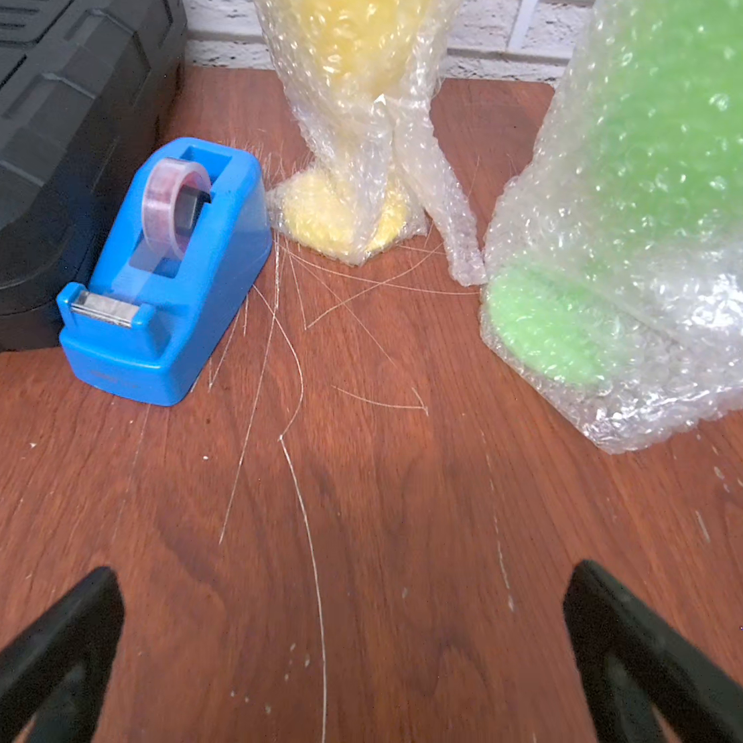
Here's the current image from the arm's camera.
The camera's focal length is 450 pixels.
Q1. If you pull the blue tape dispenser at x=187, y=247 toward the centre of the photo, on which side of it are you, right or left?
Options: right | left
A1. right

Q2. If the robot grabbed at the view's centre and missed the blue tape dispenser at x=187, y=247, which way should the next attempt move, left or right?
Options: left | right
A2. left

